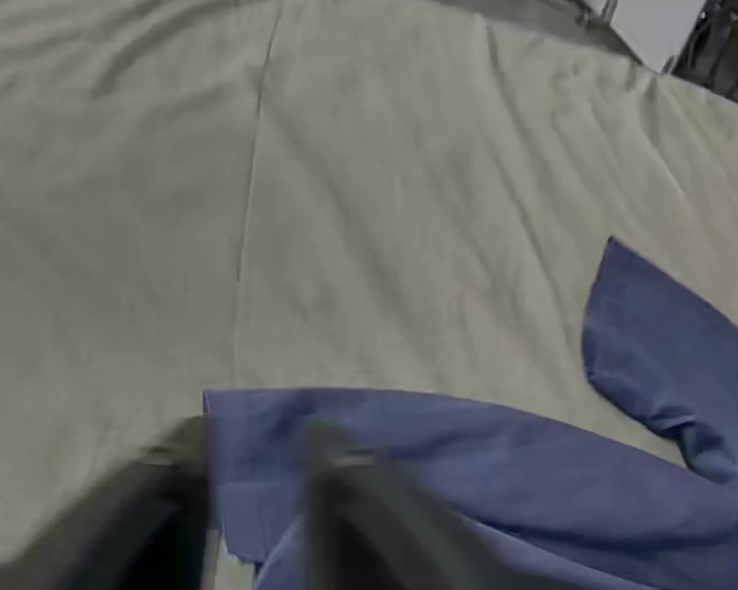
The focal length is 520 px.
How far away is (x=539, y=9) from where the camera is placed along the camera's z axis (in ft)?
9.704

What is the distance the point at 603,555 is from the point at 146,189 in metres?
0.332

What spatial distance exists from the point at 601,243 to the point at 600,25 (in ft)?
11.475

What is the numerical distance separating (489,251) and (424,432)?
16.9cm

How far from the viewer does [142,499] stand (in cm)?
7.7

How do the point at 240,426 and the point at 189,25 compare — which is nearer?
the point at 240,426

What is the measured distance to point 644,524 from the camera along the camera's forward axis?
0.746ft

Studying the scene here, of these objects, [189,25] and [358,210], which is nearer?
[358,210]

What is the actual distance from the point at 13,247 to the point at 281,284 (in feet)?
0.509

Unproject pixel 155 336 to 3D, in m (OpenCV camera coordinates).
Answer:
(-0.104, 0.023, 0.243)

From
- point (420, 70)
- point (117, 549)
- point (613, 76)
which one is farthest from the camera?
point (613, 76)

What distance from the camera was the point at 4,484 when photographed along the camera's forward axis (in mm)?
172

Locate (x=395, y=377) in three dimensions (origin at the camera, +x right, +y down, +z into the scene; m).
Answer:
(0.015, 0.044, 0.275)

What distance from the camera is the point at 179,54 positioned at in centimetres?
42.8

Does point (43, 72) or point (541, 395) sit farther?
point (43, 72)

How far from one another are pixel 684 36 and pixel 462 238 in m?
2.744

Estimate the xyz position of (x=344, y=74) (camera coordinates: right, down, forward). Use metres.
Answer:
(-0.020, -0.219, 0.488)

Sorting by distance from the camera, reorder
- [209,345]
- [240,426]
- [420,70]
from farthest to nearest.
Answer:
[420,70] > [209,345] > [240,426]

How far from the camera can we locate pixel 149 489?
0.262 feet

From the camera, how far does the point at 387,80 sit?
1.646ft

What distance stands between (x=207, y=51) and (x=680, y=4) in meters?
2.898

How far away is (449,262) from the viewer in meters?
0.346

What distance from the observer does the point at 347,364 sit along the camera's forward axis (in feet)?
0.889
